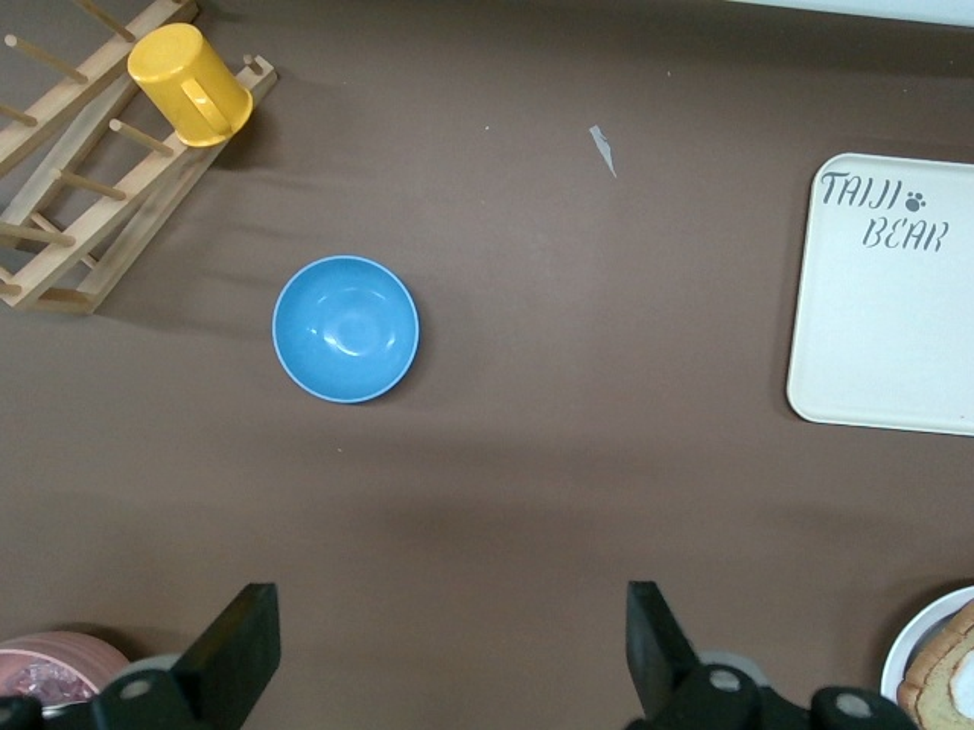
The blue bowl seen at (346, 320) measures 134 mm across.
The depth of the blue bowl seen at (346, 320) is 572 mm.
